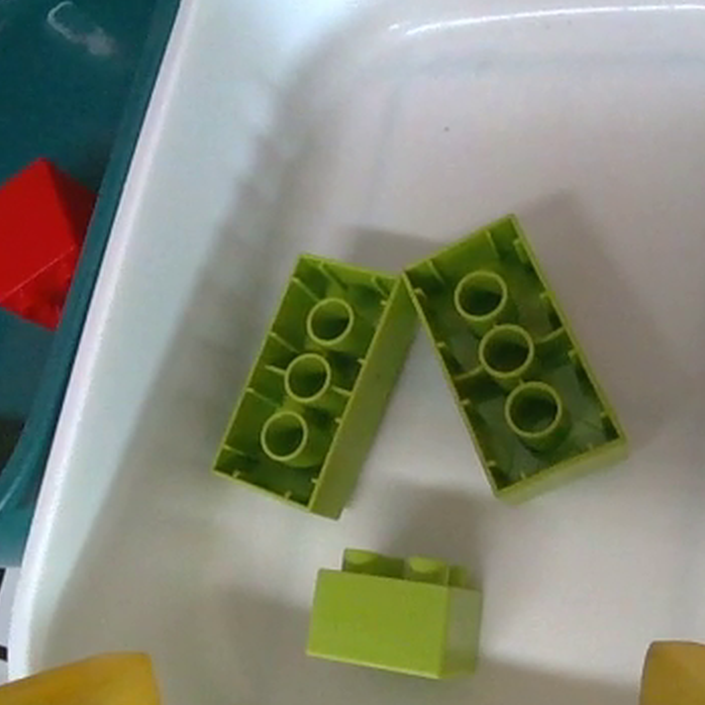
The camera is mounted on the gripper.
### If the arm on the image's right takes whichever of the two is further right, which does it take, the green brick at (536, 413) or the small red plastic brick at (29, 227)? Format: JSON
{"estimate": "the green brick"}

### If the image is cropped to the columns between its left edge and the green brick at (536, 413)'s center, is the small red plastic brick at (29, 227)'s center inside the crop? Format: JSON
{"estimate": "yes"}

### Pulling a blind down over this picture from the top, which disappears first: the small red plastic brick at (29, 227) or the green brick at (536, 413)? Format: JSON
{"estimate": "the small red plastic brick"}

